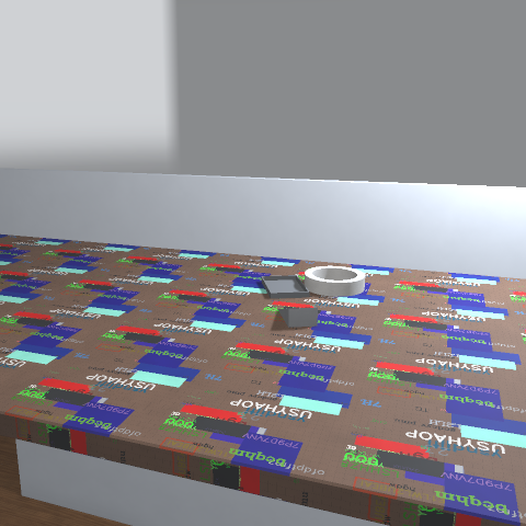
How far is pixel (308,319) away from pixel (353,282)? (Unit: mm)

roughly 168 mm

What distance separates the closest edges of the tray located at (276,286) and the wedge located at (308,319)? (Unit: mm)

roughly 49 mm

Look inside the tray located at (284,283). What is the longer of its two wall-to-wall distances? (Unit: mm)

roughly 93 mm

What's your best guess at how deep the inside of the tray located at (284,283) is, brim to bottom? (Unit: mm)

roughly 8 mm

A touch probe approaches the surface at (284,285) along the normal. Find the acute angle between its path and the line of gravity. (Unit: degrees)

roughly 1 degree

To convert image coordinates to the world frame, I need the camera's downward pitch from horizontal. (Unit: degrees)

roughly 15 degrees

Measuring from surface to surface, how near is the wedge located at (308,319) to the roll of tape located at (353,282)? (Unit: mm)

roughly 74 mm

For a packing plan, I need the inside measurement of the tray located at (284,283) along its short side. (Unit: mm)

roughly 61 mm

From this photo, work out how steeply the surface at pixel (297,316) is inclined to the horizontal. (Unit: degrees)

roughly 90 degrees

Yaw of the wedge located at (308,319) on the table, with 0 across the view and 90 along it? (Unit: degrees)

roughly 80 degrees

